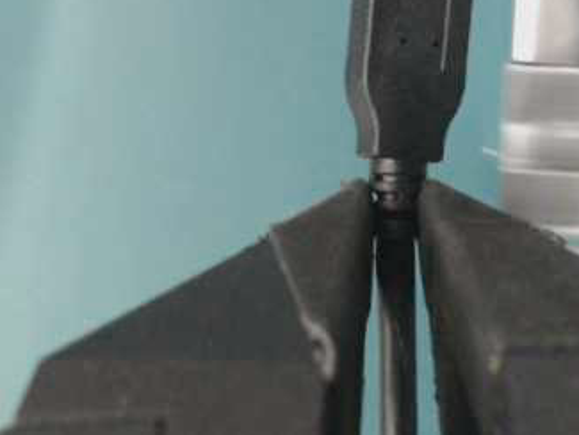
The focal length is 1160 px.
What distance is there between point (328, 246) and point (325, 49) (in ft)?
0.382

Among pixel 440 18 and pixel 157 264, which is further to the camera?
pixel 157 264

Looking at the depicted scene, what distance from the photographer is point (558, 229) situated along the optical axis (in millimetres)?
185

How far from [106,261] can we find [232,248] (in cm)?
2.5

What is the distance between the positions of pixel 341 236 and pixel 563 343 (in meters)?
0.040

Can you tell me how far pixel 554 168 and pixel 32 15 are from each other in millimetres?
115

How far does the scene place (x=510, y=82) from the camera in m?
0.190

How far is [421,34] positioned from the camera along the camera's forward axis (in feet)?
0.511

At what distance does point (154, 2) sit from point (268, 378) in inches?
6.63

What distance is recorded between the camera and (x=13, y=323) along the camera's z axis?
0.750ft

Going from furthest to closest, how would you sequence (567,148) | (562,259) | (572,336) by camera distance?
(567,148)
(562,259)
(572,336)

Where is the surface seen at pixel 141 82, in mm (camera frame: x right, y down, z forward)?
(-30, -27, 235)

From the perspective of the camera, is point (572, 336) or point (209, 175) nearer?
point (572, 336)

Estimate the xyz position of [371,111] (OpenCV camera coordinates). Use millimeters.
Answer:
(11, -14, 157)

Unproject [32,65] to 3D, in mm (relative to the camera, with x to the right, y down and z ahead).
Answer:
(-52, -31, 239)

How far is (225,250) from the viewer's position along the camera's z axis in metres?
0.224

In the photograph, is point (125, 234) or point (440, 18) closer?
point (440, 18)

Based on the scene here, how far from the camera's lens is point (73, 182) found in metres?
0.233

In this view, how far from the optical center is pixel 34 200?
233 mm

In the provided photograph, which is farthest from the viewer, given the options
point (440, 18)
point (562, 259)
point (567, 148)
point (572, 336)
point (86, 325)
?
point (86, 325)

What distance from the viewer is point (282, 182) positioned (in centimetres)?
22.5

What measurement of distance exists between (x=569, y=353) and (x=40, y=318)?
0.523 feet

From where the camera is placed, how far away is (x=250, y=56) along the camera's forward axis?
0.232m
